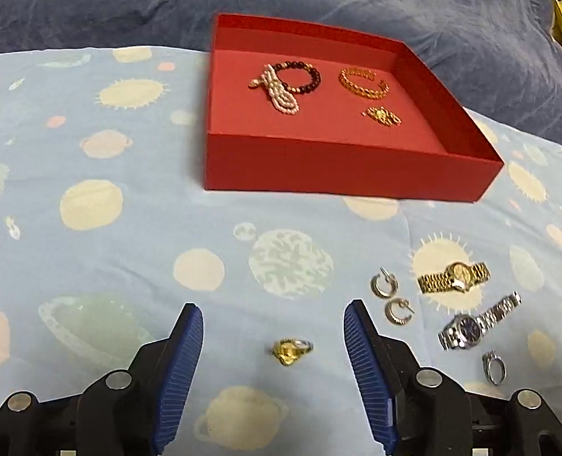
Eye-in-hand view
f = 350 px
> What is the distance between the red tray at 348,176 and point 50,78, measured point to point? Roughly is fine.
around 32 cm
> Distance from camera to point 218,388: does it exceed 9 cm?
yes
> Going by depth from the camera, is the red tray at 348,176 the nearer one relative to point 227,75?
yes
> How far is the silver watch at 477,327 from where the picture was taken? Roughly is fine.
around 20 cm
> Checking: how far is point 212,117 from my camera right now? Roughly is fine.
around 29 cm
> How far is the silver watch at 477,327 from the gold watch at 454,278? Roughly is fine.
around 4 cm
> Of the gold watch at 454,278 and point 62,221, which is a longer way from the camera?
the gold watch at 454,278
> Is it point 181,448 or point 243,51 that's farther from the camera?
point 243,51
